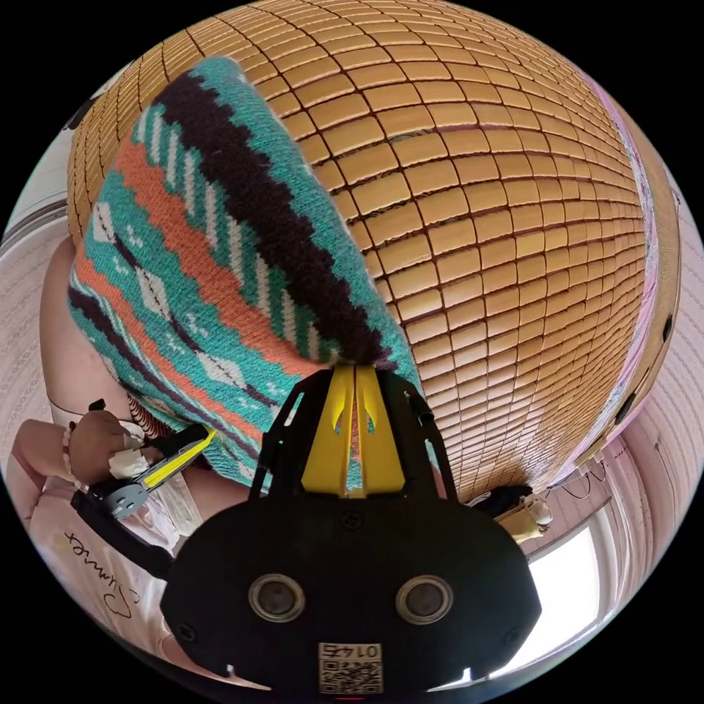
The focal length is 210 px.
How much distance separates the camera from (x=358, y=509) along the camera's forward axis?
0.047m

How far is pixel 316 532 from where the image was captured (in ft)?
0.135

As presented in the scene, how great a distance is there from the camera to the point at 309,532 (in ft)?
0.134
